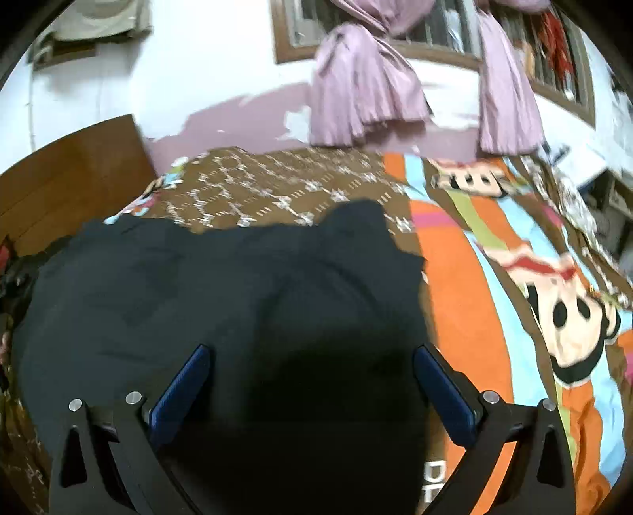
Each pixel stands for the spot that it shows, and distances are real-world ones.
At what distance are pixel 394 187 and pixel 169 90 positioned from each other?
129.0cm

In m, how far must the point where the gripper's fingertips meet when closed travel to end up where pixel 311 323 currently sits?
0.014

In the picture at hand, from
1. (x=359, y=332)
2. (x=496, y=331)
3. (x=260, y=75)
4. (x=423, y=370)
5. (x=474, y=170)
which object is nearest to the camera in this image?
(x=423, y=370)

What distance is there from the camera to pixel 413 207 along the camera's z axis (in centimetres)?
33.3

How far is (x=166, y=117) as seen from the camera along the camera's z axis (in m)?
0.935

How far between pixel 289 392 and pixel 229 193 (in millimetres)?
498

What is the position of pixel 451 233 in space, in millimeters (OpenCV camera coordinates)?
(181, -55, 276)

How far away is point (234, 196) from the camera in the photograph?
49.4cm

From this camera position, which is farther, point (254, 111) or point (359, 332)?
point (254, 111)

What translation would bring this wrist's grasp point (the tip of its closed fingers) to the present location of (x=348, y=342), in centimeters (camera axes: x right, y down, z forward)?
(1.9, 0.1, 0.3)

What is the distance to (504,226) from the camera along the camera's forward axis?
44.8 cm

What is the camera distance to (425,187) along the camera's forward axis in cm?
61.5

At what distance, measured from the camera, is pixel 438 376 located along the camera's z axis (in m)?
0.084

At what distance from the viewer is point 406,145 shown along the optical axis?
2.860ft

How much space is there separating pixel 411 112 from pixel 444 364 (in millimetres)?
973

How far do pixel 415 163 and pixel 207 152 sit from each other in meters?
0.791

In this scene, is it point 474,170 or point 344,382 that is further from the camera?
point 474,170

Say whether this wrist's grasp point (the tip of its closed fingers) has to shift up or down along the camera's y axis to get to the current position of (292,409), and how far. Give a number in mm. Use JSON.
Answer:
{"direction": "down", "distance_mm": 27}

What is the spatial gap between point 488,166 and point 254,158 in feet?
2.938

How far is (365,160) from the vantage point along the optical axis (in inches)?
26.84

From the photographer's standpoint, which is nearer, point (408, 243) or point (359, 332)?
point (359, 332)

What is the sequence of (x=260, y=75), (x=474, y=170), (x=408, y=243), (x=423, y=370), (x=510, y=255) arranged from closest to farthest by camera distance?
(x=423, y=370) → (x=408, y=243) → (x=510, y=255) → (x=474, y=170) → (x=260, y=75)

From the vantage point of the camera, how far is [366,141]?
89.2cm

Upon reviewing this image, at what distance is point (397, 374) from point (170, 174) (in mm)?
1080

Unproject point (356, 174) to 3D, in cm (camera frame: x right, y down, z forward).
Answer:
(8.5, -19.2, 42.9)

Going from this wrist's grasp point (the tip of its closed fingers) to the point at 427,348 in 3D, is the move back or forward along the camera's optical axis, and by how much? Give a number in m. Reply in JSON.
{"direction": "back", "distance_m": 0.026}

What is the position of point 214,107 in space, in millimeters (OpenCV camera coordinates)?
(-473, -808, 900)
